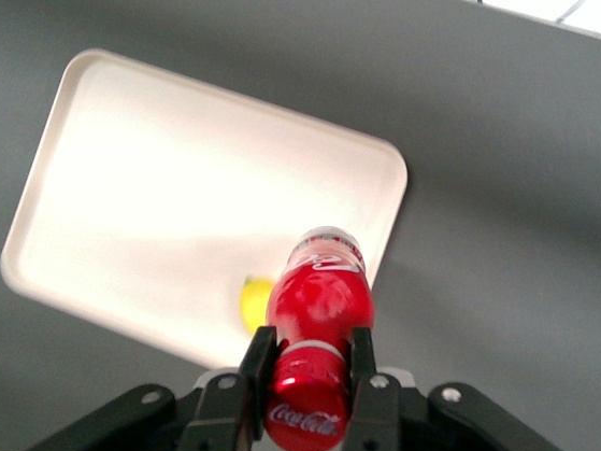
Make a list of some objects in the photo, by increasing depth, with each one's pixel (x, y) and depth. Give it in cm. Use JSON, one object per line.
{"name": "yellow lemon", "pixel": [255, 293], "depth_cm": 39.7}
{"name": "white tray", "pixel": [151, 196], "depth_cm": 43.0}

